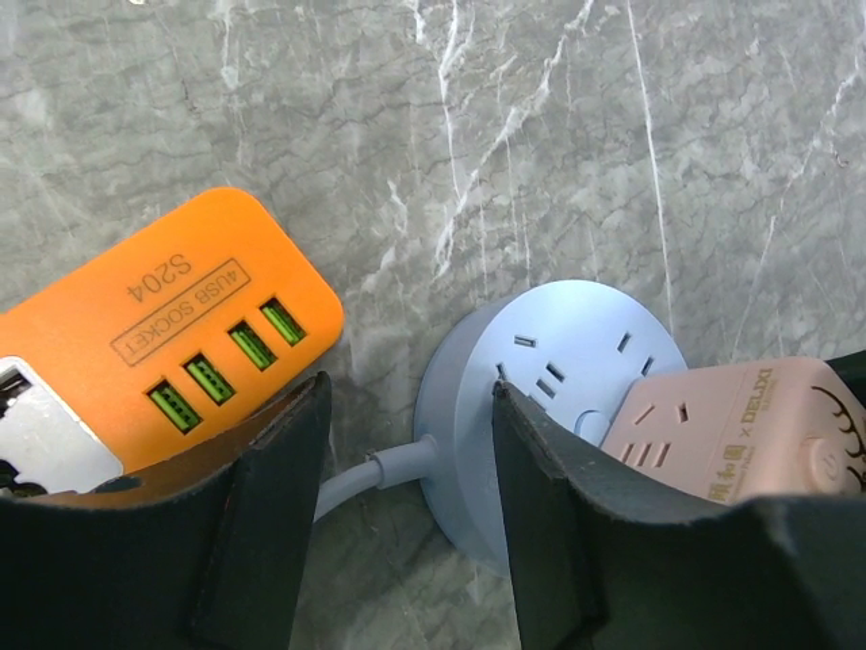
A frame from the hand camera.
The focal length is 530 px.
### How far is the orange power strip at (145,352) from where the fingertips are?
6.7 cm

